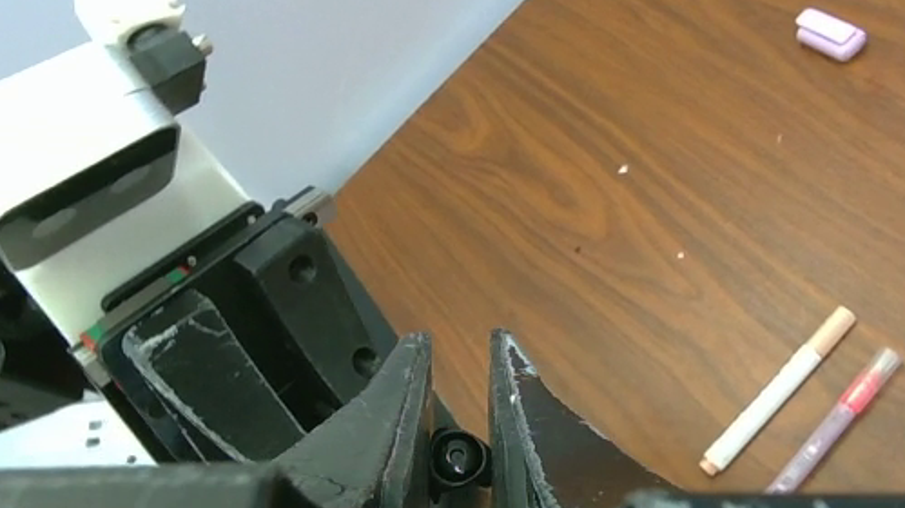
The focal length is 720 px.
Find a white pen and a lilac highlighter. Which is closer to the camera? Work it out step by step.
White pen: pixel (806, 360), depth ≈ 40.5 cm
Lilac highlighter: pixel (822, 33), depth ≈ 47.7 cm
Depths: 40.5 < 47.7
Closer to the camera: white pen
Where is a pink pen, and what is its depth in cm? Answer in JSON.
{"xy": [858, 396], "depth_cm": 38.3}
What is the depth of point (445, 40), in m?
0.685
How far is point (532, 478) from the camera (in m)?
0.077
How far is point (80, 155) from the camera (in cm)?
13.6
